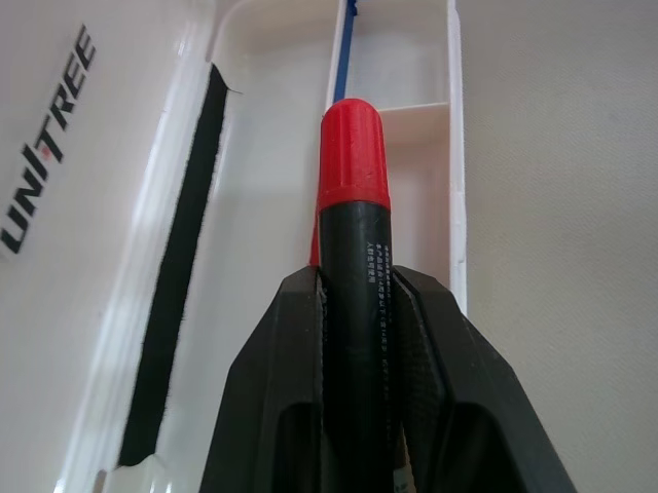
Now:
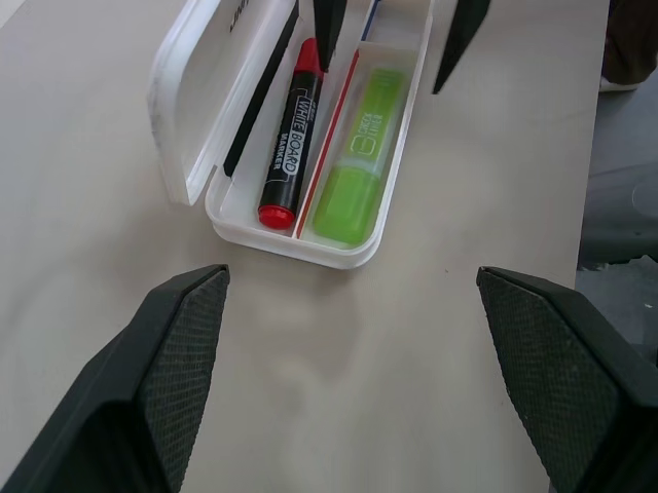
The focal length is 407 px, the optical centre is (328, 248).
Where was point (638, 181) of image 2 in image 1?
out of view
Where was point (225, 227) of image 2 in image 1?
out of view
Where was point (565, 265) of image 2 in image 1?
out of view
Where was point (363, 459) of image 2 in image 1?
out of view
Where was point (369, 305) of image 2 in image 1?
out of view
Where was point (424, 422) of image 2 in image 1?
out of view
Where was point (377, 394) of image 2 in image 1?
out of view
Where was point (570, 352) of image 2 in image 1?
on the gripper
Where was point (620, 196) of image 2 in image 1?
out of view
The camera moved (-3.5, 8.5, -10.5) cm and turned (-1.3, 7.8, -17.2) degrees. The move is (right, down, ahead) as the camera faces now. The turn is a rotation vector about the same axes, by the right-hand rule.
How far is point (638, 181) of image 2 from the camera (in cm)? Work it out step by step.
Same point in image 1: out of view, so can't triangulate
Estimated depth ≈ 36.3 cm
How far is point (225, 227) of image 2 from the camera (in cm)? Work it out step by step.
Same point in image 1: out of view, so can't triangulate
Estimated depth ≈ 18.5 cm
